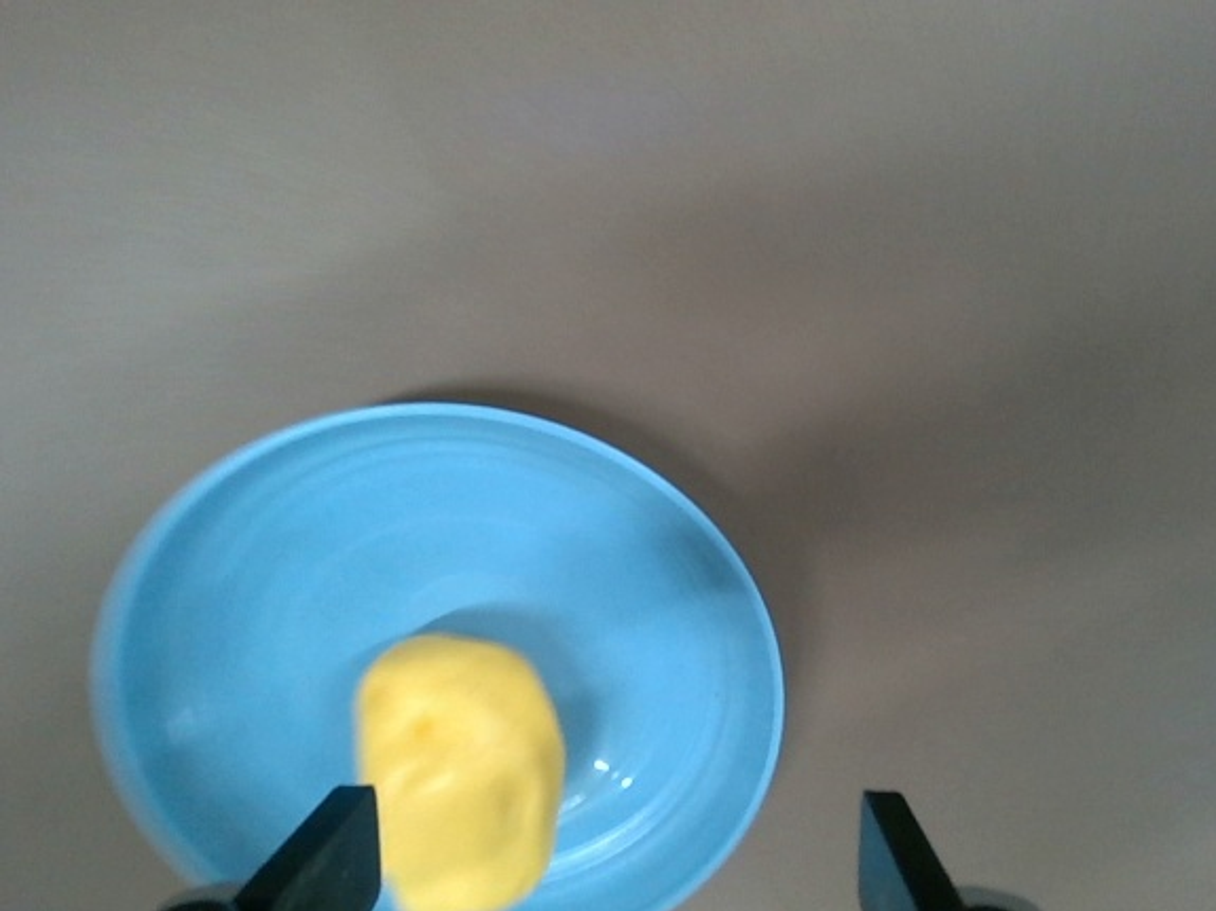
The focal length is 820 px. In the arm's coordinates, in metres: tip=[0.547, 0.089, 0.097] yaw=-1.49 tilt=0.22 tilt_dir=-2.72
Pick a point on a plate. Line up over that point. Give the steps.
Plate: at (364, 529)
Going straight down, the gripper lands at: (620, 604)
Gap right in the picture ≈ -0.075 m
Gap up in the picture ≈ 0.028 m
Picture right, in the arm's axes = (cos(yaw), sin(yaw)) = (cos(-1.49), sin(-1.49)) = (0.081, -0.997)
Picture up, in the arm's axes = (-sin(yaw), cos(yaw)) = (0.997, 0.081)
Move = gap right · picture right + gap up · picture up = -0.075 · (0.081, -0.997) + 0.028 · (0.997, 0.081) = (0.022, 0.077) m
New position = tip + move = (0.547, 0.089) + (0.022, 0.077) = (0.569, 0.166) m
Distance to move = √(0.022² + 0.077²) = 0.080 m
Lined up before the move (within 0.02 m)? 0.080 ≥ 0.02, so no
